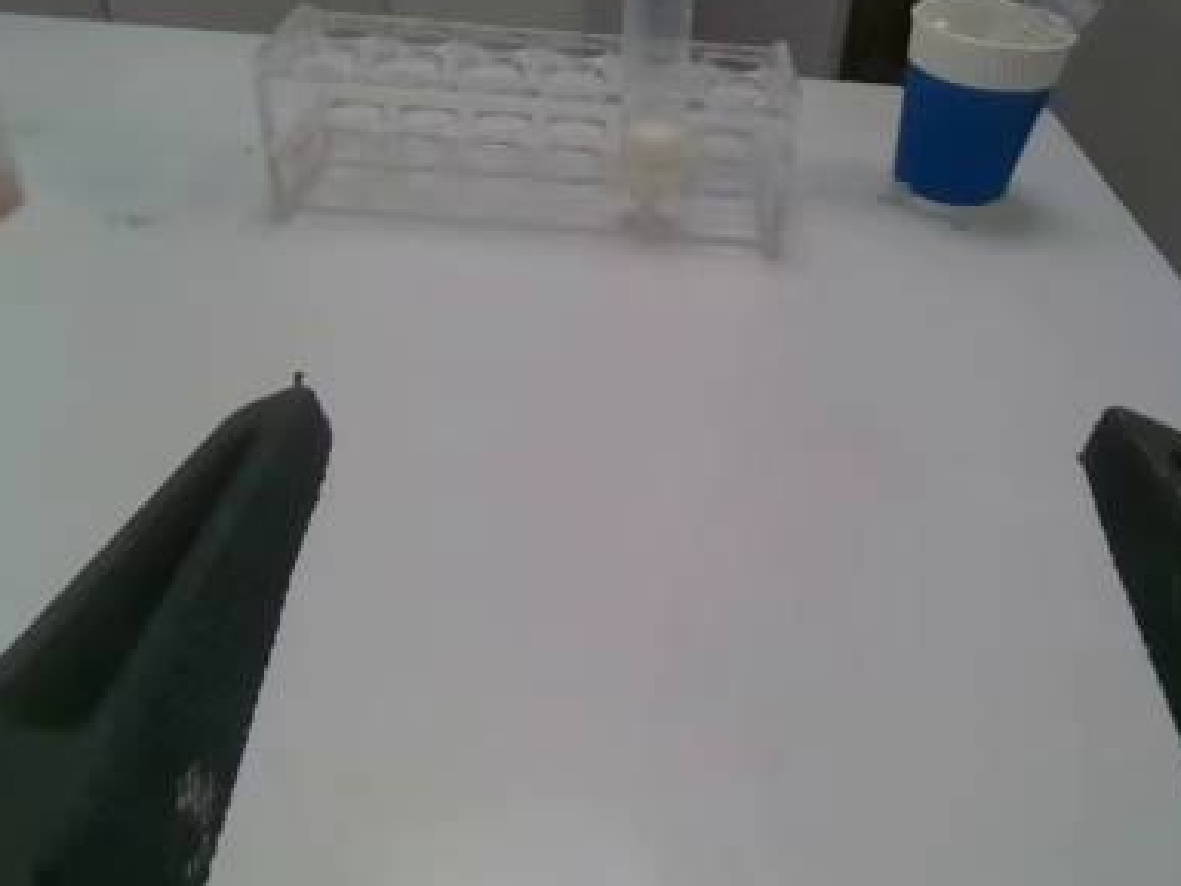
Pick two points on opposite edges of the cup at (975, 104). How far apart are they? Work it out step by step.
Actual size ~ 6.2 cm
Edges: (905, 94), (1036, 113)
Size in the image = sqrt((1036 - 905)**2 + (113 - 94)**2) = 132 px
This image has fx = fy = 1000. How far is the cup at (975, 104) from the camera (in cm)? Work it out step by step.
Distance = focal length * actual size / size in the image = 1000 * 6.2 / 132 = 47.0 cm
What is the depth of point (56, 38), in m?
0.618
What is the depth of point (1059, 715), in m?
0.281
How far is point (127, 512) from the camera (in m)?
0.317
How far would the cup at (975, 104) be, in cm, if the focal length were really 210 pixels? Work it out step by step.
Distance = focal length * actual size / size in the image = 210 * 6.2 / 132 = 9.9 cm
